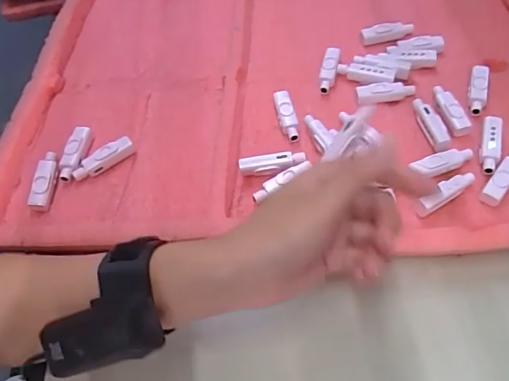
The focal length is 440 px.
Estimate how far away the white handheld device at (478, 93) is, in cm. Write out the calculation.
Opposite edges: (480, 65), (475, 115)
Real size ≈ 4.7 cm
Apparent size = √((480 − 475)² + (115 − 65)²) = 50 px
Depth = focal length × real size ÷ apparent size = 440 × 4.7 ÷ 50 = 41.4 cm
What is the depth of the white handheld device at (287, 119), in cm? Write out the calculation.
Opposite edges: (279, 91), (295, 141)
Real size ≈ 4.9 cm
Apparent size = √((295 − 279)² + (141 − 91)²) = 52 px
Depth = focal length × real size ÷ apparent size = 440 × 4.9 ÷ 52 = 41.5 cm
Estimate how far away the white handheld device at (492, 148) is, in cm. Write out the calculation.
Opposite edges: (492, 115), (489, 174)
Real size ≈ 5.0 cm
Apparent size = √((492 − 489)² + (174 − 115)²) = 59 px
Depth = focal length × real size ÷ apparent size = 440 × 5.0 ÷ 59 = 37.3 cm
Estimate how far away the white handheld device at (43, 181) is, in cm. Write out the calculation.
Opposite edges: (51, 152), (36, 209)
Real size ≈ 5.2 cm
Apparent size = √((51 − 36)² + (209 − 152)²) = 59 px
Depth = focal length × real size ÷ apparent size = 440 × 5.2 ÷ 59 = 38.8 cm
